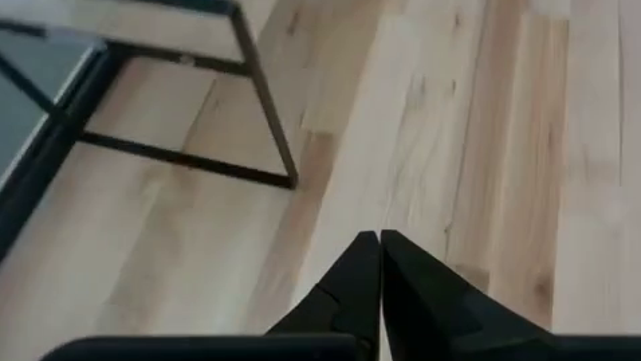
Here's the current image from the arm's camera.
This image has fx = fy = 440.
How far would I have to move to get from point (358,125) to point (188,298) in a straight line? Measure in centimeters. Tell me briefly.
~19.3 cm
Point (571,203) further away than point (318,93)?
no
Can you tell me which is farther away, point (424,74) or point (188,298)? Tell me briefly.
Point (424,74).
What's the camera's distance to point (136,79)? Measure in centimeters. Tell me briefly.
About 41.8 cm.
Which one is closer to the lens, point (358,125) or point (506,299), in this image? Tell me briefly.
Should be point (506,299).
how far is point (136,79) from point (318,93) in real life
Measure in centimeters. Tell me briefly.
17.7 cm or so.
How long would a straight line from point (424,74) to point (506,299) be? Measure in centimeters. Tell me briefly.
About 20.5 cm, straight-line.
